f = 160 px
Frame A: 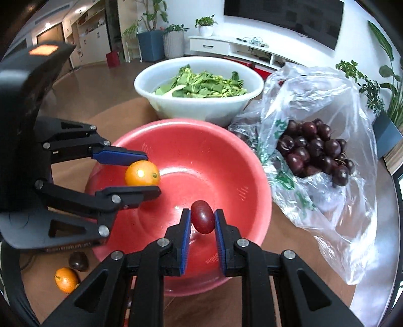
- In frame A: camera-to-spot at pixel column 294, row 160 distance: 18.1 centimetres
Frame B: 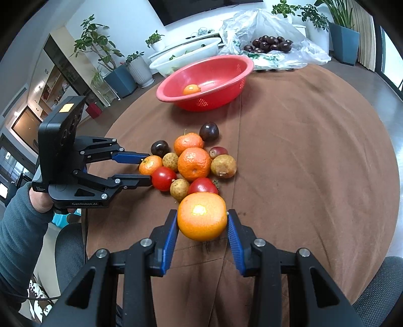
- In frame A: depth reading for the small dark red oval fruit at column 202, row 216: 11.6 centimetres
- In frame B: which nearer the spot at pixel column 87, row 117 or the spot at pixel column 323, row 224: the spot at pixel column 323, row 224
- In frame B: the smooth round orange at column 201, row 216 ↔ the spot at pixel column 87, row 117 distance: 395.5 centimetres
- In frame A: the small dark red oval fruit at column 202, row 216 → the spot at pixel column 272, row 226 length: 11.5 centimetres
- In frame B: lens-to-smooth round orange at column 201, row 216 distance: 10.3 centimetres
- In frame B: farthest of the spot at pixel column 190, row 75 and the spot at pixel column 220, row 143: the spot at pixel column 190, row 75
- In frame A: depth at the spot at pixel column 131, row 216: 17.4 centimetres
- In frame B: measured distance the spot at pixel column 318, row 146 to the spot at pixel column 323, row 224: 9.9 centimetres
